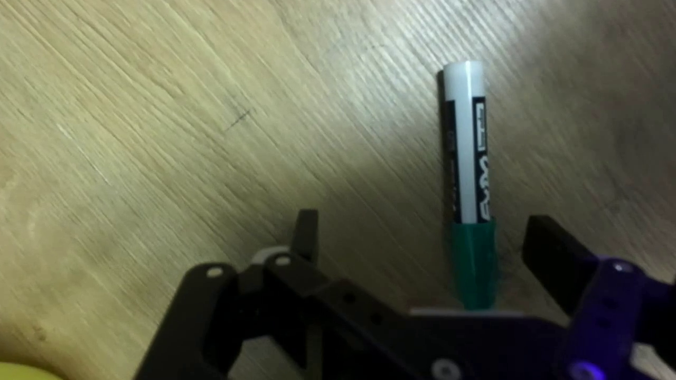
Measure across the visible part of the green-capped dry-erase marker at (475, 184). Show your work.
True size ≈ 1.8 cm
Edges: (451, 186), (489, 184)
Size in the image = √((489 - 451)² + (186 - 184)²) = 38 px
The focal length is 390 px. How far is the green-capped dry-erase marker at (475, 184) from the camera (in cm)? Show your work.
Depth = focal length × true size / size in the image = 390 × 1.8 / 38 = 18.5 cm
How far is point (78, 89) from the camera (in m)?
0.208
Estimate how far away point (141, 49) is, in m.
0.203
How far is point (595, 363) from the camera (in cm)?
7.0
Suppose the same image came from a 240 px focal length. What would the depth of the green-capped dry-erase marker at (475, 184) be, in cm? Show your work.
Depth = focal length × true size / size in the image = 240 × 1.8 / 38 = 11.4 cm
